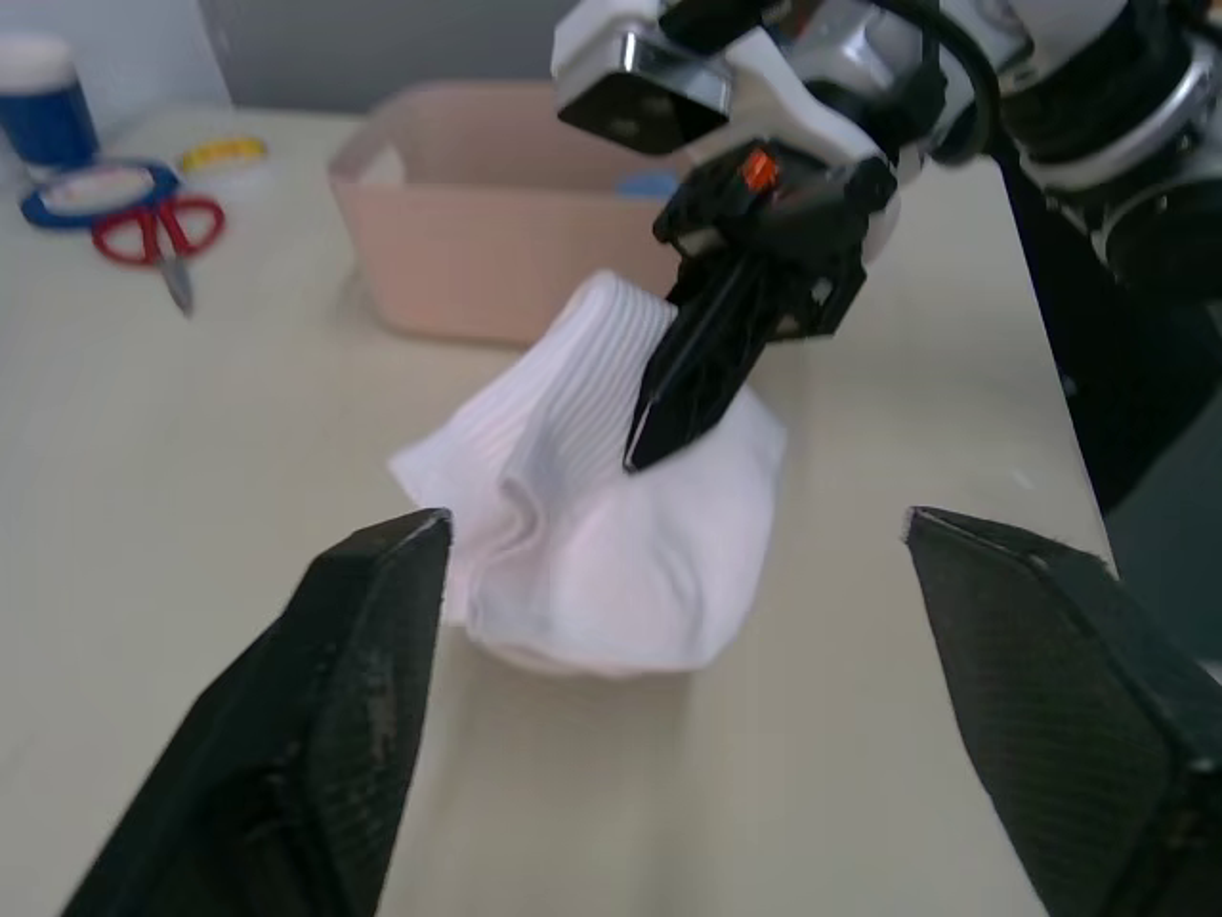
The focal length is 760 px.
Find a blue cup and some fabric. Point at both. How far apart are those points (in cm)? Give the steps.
Blue cup: at (44, 113), depth: about 58.2 cm
Fabric: at (596, 568), depth: about 19.8 cm
Offset in the image plane: about 53.2 cm
Depth offset = 58.2 - 19.8 = 38.4 cm
Distance = sqrt(offset in the image plane^2 + depth offset^2) = sqrt(53.2^2 + 38.4^2) = 65.6 cm
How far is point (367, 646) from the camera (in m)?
0.067
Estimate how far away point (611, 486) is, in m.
0.204
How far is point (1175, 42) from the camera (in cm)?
24.3
